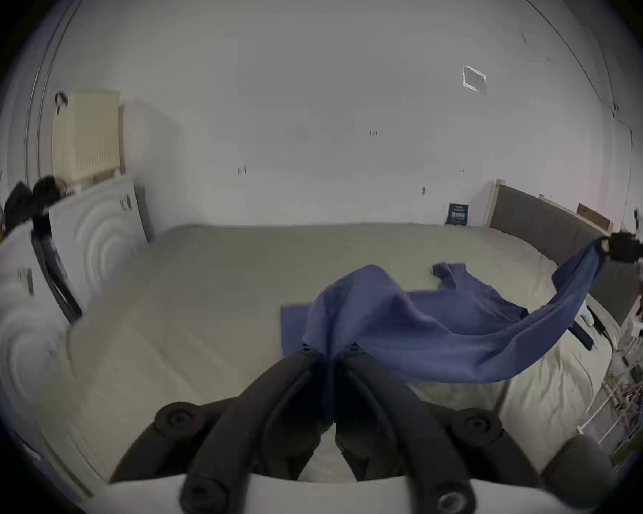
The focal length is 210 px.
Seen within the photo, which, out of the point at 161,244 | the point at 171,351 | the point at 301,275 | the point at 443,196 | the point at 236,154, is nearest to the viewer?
the point at 171,351

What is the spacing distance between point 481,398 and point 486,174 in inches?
54.82

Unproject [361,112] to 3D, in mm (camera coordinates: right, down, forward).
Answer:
(187, -698, 832)

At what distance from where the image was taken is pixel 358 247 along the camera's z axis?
2.594ft

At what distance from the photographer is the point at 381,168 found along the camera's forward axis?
981mm

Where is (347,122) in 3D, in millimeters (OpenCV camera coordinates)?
(116, -645, 851)

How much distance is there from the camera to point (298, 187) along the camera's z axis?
0.989 meters

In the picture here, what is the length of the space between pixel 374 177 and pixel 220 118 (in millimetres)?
828

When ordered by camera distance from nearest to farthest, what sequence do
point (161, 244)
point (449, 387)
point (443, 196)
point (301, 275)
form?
point (449, 387)
point (301, 275)
point (161, 244)
point (443, 196)

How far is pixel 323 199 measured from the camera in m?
1.033

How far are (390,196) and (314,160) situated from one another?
0.453 m

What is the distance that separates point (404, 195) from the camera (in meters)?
1.064

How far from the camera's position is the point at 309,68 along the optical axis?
701mm

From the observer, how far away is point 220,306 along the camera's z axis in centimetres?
46.8

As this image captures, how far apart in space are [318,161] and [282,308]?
74.8 centimetres

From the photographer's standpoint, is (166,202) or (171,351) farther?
(166,202)

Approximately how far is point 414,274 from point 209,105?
1150 millimetres

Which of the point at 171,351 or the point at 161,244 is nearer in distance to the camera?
the point at 171,351

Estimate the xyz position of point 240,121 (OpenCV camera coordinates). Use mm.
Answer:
(-390, -631, 795)

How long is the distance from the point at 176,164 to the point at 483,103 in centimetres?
184.2

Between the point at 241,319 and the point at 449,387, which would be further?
the point at 241,319

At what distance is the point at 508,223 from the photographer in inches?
36.90

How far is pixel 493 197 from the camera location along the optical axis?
105.6cm
